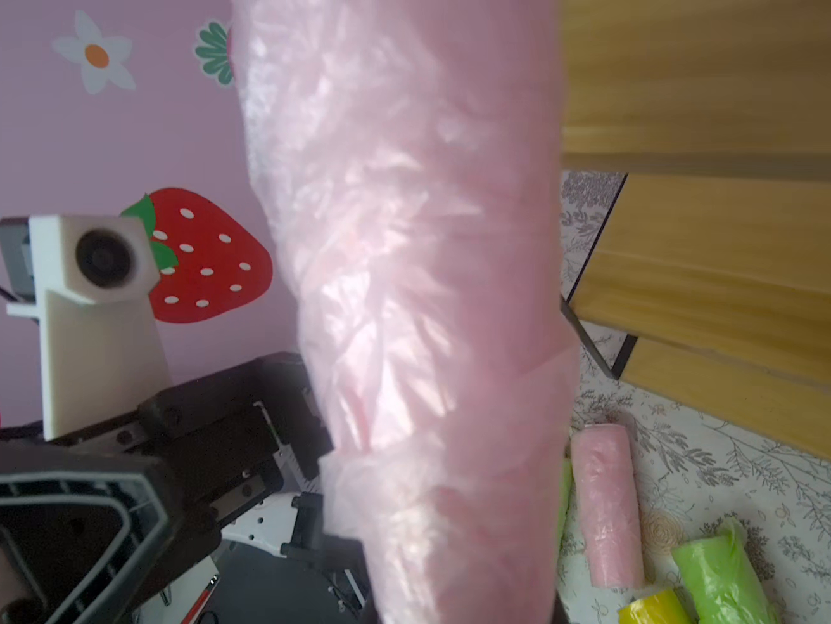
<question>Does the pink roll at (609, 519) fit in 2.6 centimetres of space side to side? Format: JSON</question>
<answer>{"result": false}</answer>
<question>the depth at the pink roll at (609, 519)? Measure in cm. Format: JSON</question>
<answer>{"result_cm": 40.3}</answer>
